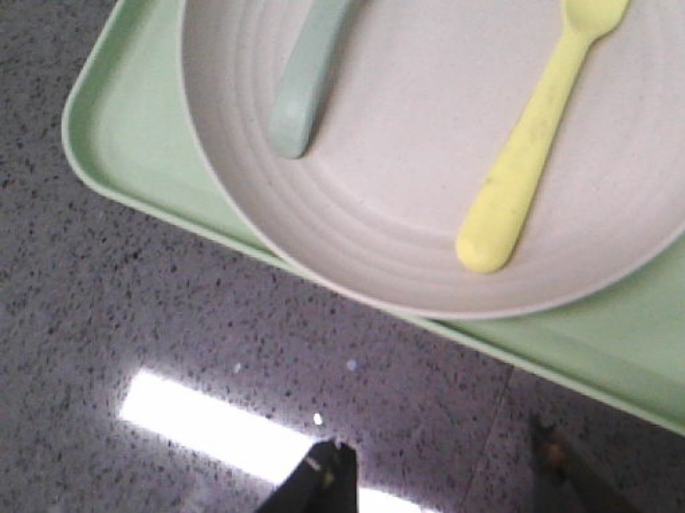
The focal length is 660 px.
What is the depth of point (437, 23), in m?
0.28
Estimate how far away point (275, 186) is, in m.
0.27
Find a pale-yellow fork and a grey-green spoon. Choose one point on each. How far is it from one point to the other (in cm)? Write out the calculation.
Pale-yellow fork: pixel (538, 134), depth ~ 26.8 cm
Grey-green spoon: pixel (306, 81), depth ~ 27.1 cm
Offset across the image ~ 9.7 cm
Depth offset = 27.1 - 26.8 = 0.3 cm
Total distance = sqrt(offset across the image**2 + depth offset**2) = sqrt(9.7**2 + 0.3**2) = 9.7 cm
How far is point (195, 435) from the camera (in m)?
0.27
